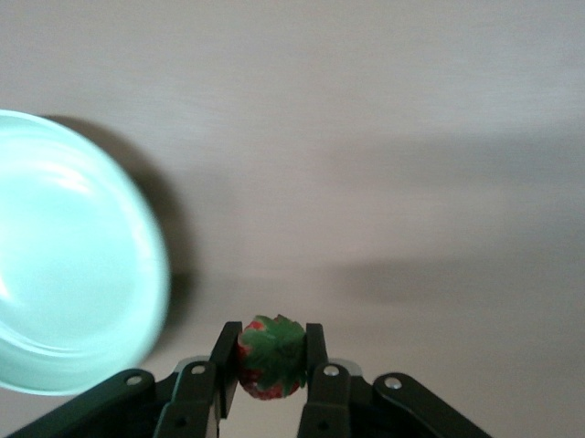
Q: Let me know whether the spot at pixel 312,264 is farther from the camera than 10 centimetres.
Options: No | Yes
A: Yes
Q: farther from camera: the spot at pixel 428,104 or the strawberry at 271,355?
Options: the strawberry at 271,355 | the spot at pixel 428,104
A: the spot at pixel 428,104
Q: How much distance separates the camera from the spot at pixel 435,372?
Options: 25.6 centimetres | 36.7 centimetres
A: 25.6 centimetres
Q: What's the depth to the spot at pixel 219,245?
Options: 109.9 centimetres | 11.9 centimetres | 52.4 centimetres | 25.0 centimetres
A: 25.0 centimetres
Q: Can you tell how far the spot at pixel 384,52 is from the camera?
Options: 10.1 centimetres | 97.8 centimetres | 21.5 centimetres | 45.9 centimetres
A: 21.5 centimetres
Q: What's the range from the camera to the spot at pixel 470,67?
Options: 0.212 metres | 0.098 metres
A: 0.212 metres
